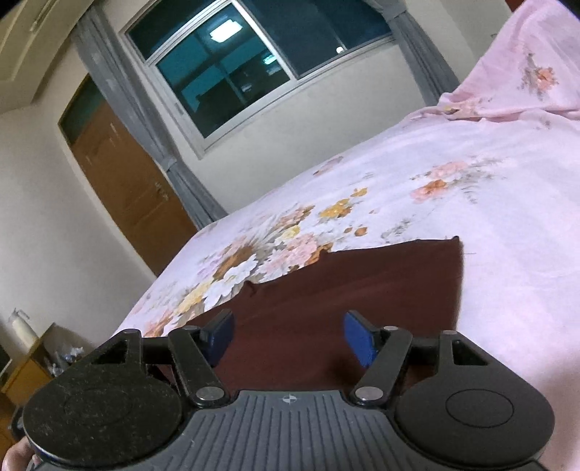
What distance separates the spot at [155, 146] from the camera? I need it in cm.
approximately 169.5 cm
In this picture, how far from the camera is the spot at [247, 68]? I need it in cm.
approximately 155.6 cm
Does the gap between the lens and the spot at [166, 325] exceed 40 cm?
yes
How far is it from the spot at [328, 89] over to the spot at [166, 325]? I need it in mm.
approximately 1625 mm
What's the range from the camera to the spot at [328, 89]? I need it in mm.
approximately 1502 mm
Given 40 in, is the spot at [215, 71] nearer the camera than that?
no
